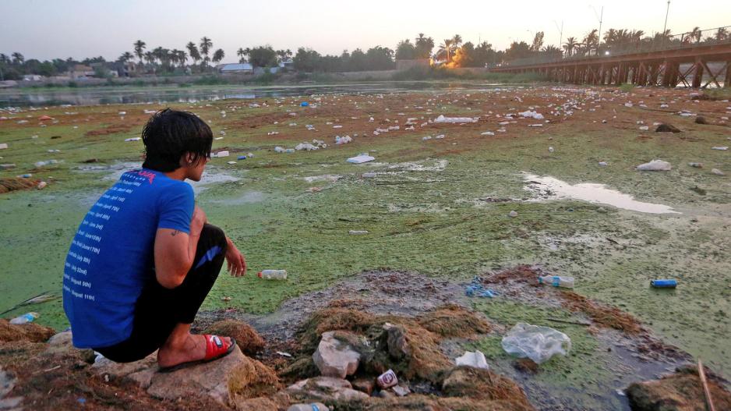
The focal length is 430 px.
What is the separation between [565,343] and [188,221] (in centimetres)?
163

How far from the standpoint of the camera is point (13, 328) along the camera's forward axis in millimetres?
2049

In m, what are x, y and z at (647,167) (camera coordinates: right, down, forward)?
(3.20, -0.43, 4.85)

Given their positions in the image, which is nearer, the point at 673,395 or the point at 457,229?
the point at 673,395

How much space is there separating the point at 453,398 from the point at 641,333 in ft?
3.57

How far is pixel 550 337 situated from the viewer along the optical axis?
1911 mm

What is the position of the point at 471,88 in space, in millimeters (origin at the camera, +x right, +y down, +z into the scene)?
(7078, -7835, 28562)

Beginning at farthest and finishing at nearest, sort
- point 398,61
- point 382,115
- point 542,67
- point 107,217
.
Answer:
1. point 398,61
2. point 542,67
3. point 382,115
4. point 107,217

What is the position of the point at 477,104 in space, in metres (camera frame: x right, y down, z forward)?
(3.65, -3.31, 13.91)

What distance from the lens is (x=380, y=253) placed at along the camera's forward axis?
2.98 m

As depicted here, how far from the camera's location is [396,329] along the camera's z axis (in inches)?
71.5

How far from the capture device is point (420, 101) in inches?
623

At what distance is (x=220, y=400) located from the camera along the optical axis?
149 centimetres

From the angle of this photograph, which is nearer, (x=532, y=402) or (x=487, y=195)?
(x=532, y=402)

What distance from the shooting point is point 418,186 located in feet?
15.3

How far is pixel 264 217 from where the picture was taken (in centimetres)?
388

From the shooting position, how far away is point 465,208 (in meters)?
3.83

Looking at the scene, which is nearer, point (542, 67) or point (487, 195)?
point (487, 195)

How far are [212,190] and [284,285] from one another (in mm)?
2668

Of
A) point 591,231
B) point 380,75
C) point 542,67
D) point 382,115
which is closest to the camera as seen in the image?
point 591,231

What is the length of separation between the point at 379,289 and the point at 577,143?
17.7 ft

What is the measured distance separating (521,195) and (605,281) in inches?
69.7

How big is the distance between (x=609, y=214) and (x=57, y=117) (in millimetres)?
16160
